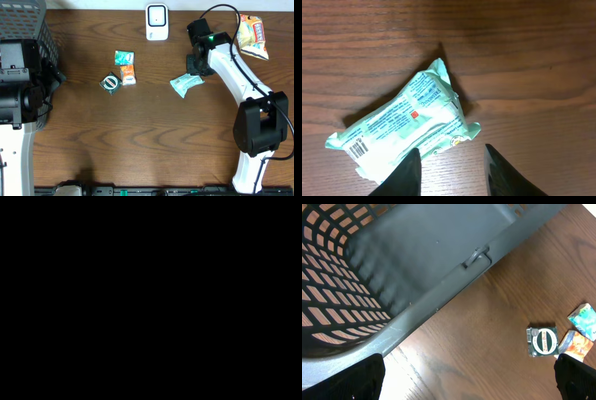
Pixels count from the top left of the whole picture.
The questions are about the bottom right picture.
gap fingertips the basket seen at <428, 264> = 31 centimeters
